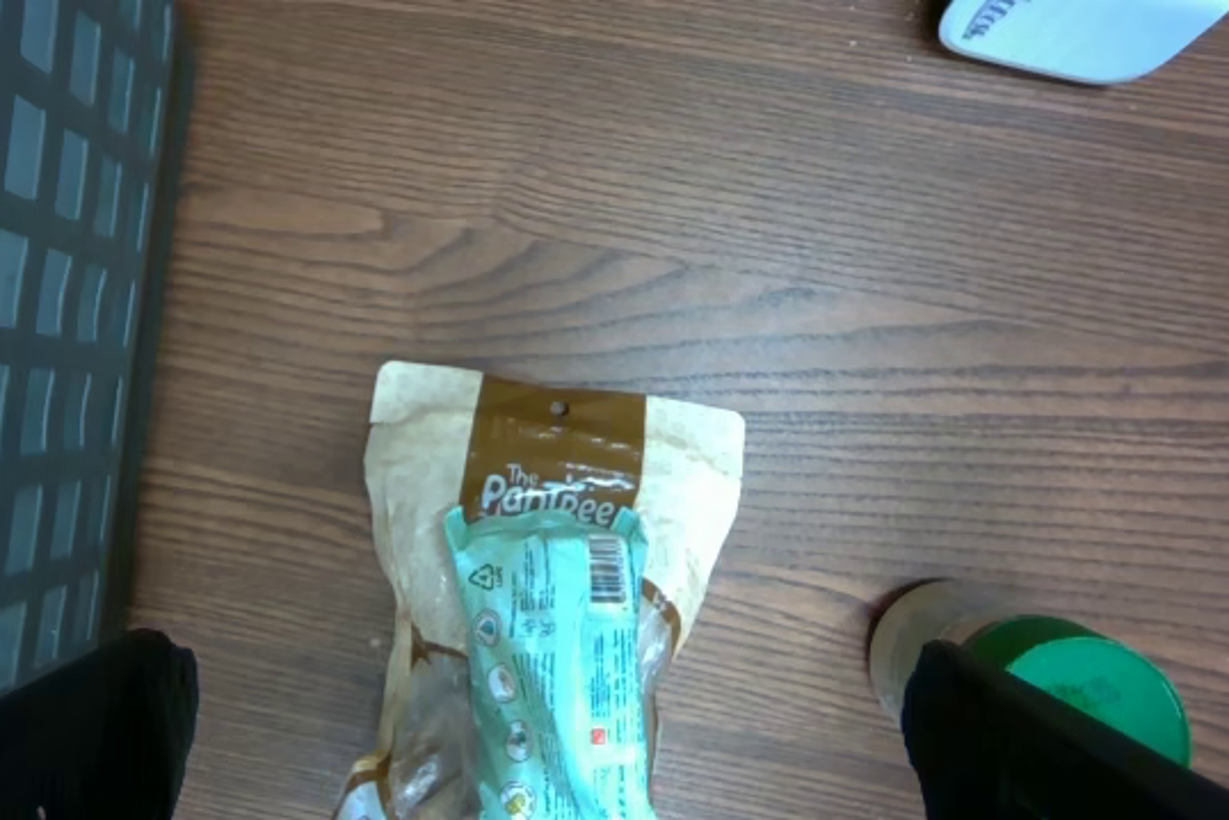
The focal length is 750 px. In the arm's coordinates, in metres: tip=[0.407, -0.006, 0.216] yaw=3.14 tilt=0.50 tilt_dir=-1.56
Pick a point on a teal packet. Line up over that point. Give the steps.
Teal packet: at (551, 567)
Where the gripper would land: (542, 523)
Gap right in the picture ≈ 0.003 m
Gap up in the picture ≈ -0.015 m
Picture right, in the arm's axes = (cos(yaw), sin(yaw)) = (cos(3.14), sin(3.14)) = (-1.000, 0.002)
Picture up, in the arm's axes = (-sin(yaw), cos(yaw)) = (-0.002, -1.000)
Move = gap right · picture right + gap up · picture up = 0.003 · (-1.000, 0.002) + (-0.015) · (-0.002, -1.000) = (-0.003, 0.015) m
New position = tip + move = (0.407, -0.006) + (-0.003, 0.015) = (0.404, 0.009) m
Distance to move = √((-0.003)² + 0.015²) = 0.015 m
Lined up before the move (within 0.02 m)? 0.015 < 0.02, so yes
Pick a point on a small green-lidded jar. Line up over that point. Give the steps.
Small green-lidded jar: at (1054, 652)
Where the gripper would land: (542, 523)
Gap right in the picture ≈ 0.159 m
Gap up in the picture ≈ -0.034 m
Picture right, in the arm's axes = (cos(yaw), sin(yaw)) = (cos(3.14), sin(3.14)) = (-1.000, 0.002)
Picture up, in the arm's axes = (-sin(yaw), cos(yaw)) = (-0.002, -1.000)
Move = gap right · picture right + gap up · picture up = 0.159 · (-1.000, 0.002) + (-0.034) · (-0.002, -1.000) = (-0.159, 0.034) m
New position = tip + move = (0.407, -0.006) + (-0.159, 0.034) = (0.248, 0.028) m
Distance to move = √((-0.159)² + 0.034²) = 0.163 m
Lined up before the move (within 0.02 m)? 0.163 ≥ 0.02, so no
